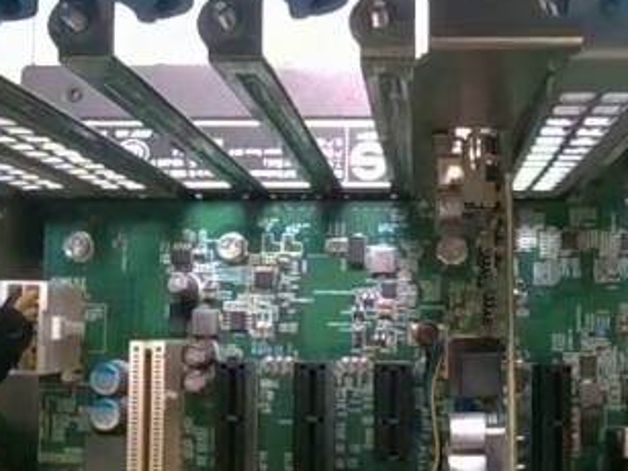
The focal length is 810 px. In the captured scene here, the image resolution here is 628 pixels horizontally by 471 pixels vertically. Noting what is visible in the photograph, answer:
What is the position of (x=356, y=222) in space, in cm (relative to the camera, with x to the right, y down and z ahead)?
(1.2, -0.3, 21.7)

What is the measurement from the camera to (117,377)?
0.21 metres

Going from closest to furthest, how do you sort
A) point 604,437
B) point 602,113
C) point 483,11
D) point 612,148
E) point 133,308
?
point 483,11 → point 602,113 → point 612,148 → point 604,437 → point 133,308

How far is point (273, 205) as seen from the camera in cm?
22.0

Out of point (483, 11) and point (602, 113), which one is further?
point (602, 113)

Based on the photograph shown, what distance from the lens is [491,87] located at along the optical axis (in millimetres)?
119

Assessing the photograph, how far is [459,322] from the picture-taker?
0.21 m

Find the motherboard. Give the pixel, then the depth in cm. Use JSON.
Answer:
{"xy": [299, 281], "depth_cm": 21.7}

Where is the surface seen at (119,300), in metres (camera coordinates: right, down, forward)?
(-0.052, 0.018, 0.223)

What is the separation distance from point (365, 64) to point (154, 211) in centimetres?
12.5

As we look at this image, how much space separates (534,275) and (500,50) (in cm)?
11.4

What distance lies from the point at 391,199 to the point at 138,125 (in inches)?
3.17

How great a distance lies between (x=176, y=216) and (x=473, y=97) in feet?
0.39

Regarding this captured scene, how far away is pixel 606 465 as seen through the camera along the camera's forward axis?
199 millimetres

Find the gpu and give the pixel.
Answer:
[479,402]

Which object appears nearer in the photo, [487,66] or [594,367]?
[487,66]

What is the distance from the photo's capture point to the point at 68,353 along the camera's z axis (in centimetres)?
21.3

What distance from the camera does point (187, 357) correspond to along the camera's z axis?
0.694 ft

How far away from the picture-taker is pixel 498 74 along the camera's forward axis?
0.11 meters
